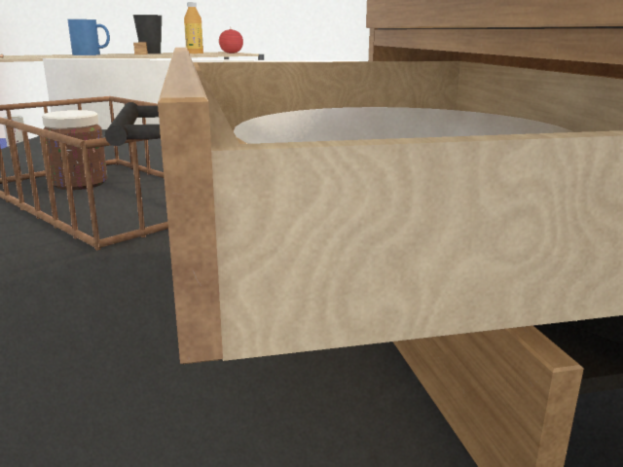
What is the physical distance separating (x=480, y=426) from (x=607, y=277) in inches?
3.72

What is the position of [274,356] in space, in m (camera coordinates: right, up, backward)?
(-0.024, -0.080, -0.360)

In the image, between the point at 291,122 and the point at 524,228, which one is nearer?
the point at 524,228

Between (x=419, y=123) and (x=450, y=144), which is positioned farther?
(x=419, y=123)

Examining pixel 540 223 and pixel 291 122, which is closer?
pixel 540 223

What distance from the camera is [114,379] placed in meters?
0.335

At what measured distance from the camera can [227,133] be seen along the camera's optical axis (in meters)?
0.165

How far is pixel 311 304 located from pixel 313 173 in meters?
0.039

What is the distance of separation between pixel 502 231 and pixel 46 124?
0.681m

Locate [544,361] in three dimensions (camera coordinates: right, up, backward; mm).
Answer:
(82, -45, -195)

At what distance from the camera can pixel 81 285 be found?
0.458 meters

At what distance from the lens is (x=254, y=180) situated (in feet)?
0.479

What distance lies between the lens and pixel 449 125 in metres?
0.465

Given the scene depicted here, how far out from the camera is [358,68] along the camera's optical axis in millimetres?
563

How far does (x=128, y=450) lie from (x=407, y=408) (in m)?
0.150

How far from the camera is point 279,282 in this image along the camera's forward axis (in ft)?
0.517

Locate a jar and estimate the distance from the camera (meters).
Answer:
(78,129), 0.707 meters

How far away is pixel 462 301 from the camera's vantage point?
0.174 metres
